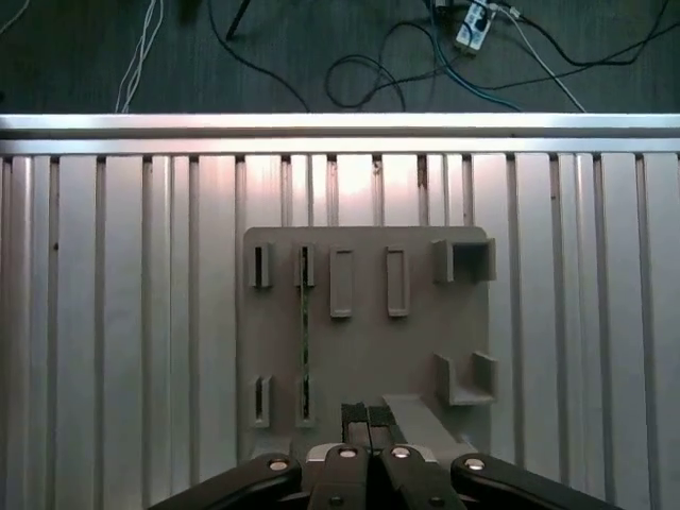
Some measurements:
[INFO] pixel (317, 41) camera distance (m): 1.225
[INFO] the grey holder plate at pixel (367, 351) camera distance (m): 0.353
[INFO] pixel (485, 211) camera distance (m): 0.369
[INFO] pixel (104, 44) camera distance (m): 1.215
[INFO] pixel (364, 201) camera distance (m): 0.367
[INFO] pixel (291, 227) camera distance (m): 0.356
